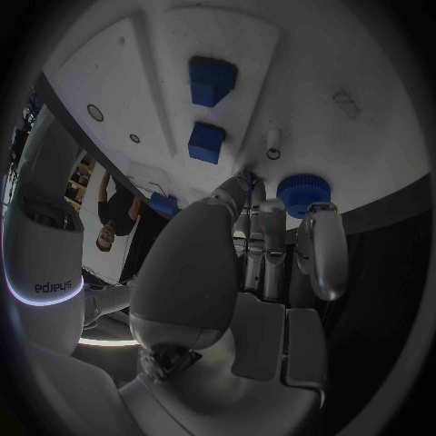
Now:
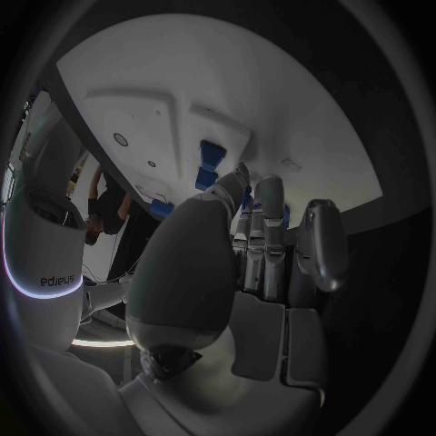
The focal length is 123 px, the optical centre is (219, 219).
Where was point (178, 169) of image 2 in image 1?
[168, 138]
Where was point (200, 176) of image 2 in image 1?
[194, 135]
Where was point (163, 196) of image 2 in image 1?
[158, 185]
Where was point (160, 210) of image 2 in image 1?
[160, 204]
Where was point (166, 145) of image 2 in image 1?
[143, 98]
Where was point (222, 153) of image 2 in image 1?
[228, 73]
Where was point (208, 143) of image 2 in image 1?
[202, 61]
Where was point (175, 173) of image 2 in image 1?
[165, 145]
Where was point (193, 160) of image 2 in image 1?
[184, 110]
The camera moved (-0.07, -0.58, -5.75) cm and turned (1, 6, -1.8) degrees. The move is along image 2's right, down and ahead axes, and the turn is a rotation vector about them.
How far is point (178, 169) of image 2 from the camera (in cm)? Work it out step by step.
Same point in image 1: (168, 138)
Lens distortion: too large to triangulate
Depth ≈ 14.9 cm
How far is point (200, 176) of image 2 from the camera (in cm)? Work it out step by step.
Same point in image 1: (194, 135)
Lens distortion: too large to triangulate
Depth ≈ 12.8 cm
